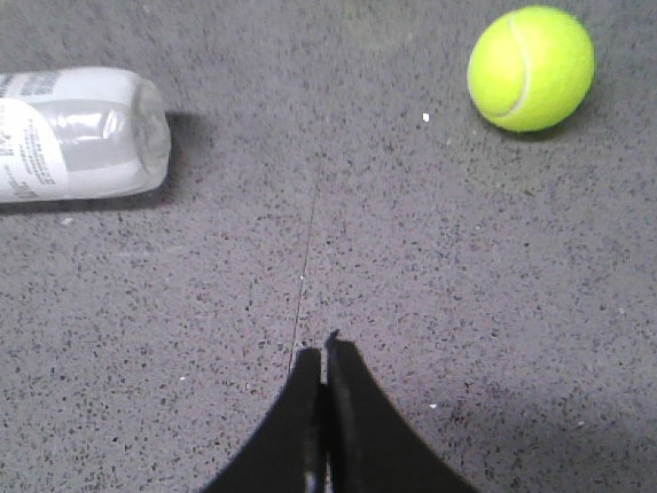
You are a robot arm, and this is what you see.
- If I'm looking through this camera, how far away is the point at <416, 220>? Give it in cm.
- About 32.5 cm from the camera.
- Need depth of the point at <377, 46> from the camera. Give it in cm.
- Roughly 39.6 cm from the viewpoint.
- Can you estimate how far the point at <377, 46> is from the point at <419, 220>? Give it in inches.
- 5.7 in
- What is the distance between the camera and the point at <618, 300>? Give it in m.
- Somewhere near 0.291 m.
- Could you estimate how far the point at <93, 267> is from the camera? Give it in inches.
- About 13.0 in.
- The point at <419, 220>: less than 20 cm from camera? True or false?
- false
